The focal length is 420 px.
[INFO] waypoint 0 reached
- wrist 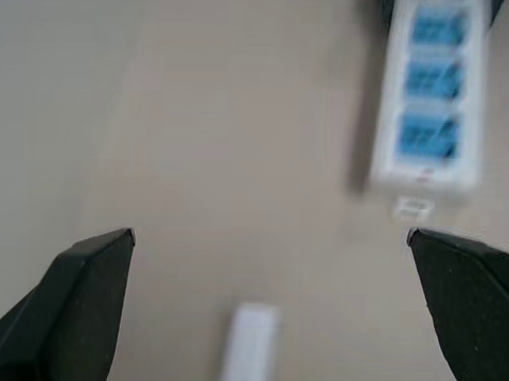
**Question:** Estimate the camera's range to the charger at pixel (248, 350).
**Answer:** around 206mm

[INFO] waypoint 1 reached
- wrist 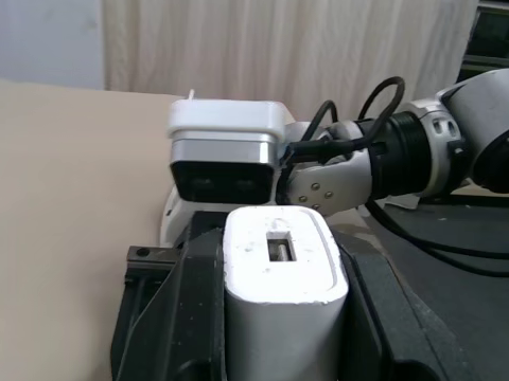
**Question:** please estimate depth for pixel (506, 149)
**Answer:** around 253mm

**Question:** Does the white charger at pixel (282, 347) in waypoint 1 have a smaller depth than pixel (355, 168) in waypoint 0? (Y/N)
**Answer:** Y

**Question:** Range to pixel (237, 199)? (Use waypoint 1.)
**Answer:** around 183mm

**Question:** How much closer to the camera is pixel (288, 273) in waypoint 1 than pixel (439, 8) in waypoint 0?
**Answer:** 215mm

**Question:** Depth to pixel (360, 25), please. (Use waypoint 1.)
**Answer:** around 1150mm

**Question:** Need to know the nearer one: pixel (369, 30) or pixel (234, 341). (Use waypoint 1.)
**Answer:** pixel (234, 341)

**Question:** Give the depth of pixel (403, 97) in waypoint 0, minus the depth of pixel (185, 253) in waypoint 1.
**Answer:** 185mm

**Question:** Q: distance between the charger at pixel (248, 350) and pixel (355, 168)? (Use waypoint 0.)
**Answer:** around 144mm

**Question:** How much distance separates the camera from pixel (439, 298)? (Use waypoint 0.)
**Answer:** around 90mm

